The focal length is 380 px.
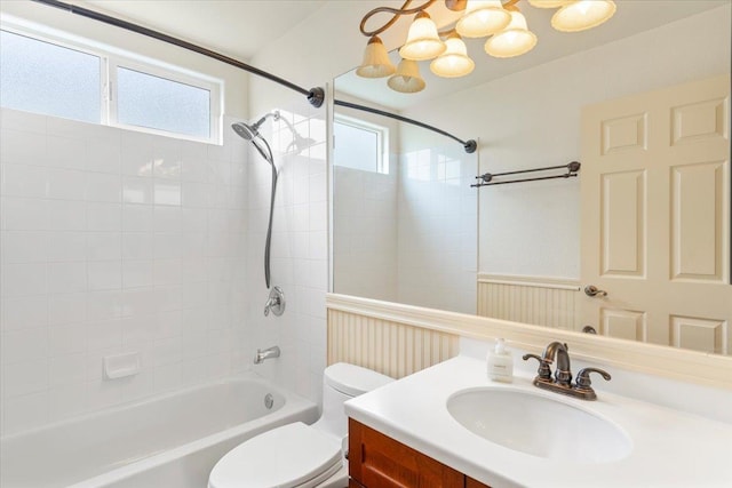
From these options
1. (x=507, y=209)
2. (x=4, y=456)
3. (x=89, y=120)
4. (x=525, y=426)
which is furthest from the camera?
(x=89, y=120)

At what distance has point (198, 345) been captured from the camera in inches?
93.6

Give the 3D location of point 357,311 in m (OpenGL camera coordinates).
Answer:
(-0.04, -0.31, -1.75)

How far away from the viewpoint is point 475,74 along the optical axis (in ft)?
4.43

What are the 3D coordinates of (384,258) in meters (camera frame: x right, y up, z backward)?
(0.09, -0.07, -1.79)

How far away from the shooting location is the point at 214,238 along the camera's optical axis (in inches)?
96.0

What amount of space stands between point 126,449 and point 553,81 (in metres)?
2.56

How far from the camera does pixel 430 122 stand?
1.55m

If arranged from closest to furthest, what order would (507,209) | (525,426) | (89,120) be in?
(525,426) < (507,209) < (89,120)

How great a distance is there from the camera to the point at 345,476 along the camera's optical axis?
1.40m

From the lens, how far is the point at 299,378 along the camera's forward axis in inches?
84.3

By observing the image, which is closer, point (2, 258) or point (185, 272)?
point (2, 258)

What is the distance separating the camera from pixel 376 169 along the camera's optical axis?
1823 millimetres

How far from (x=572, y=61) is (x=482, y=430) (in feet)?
3.59

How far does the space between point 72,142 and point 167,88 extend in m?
0.67

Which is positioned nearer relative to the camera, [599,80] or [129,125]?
[599,80]

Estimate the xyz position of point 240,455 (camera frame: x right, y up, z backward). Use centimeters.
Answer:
(-45, -77, -137)

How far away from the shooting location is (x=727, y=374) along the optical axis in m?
0.86

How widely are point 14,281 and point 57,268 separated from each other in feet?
0.56

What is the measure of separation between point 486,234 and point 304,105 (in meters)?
1.28

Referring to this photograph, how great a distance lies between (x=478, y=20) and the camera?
111cm

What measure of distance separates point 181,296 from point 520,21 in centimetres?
221

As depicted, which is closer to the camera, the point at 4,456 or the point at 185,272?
the point at 4,456
